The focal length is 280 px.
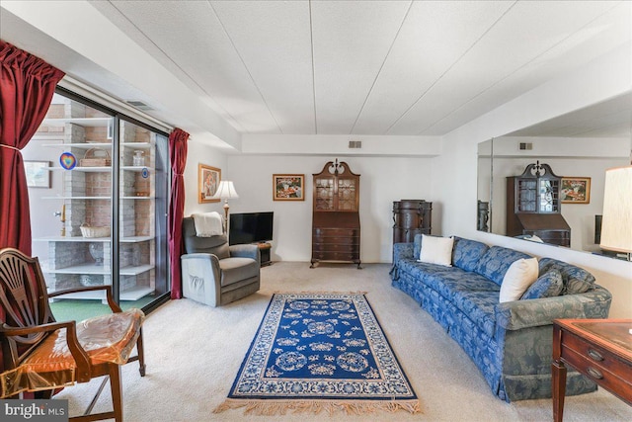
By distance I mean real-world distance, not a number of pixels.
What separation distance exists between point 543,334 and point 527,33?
2.11 m

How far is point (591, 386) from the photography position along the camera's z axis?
6.46 feet

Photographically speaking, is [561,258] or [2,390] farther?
[561,258]

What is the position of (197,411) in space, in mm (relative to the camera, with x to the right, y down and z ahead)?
(-763, 1296, 1807)

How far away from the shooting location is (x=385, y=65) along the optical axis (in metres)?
2.52

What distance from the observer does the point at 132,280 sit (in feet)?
12.1

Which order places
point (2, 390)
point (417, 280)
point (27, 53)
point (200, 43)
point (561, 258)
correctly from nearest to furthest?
point (2, 390)
point (27, 53)
point (200, 43)
point (561, 258)
point (417, 280)

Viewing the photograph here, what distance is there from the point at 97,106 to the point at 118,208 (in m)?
0.99

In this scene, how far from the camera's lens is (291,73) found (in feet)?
8.83

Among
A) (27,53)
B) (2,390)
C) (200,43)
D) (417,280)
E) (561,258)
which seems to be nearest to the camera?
(2,390)

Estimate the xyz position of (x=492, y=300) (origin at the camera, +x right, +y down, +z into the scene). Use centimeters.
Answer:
(154, 78, 244)

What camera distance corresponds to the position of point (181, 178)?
12.3ft

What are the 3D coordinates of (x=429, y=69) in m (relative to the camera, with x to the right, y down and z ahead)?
(1.04, -1.30, 2.58)

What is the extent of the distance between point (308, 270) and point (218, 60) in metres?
3.77

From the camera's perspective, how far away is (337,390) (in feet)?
6.54

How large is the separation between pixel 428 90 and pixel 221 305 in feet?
11.5

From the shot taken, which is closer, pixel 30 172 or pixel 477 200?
pixel 30 172

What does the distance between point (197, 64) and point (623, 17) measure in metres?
3.14

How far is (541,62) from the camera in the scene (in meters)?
2.41

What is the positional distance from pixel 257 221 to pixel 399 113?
3.18 m

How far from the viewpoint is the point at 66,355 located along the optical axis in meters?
1.51

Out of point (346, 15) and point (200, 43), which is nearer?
point (346, 15)

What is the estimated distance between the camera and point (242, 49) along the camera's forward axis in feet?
7.43
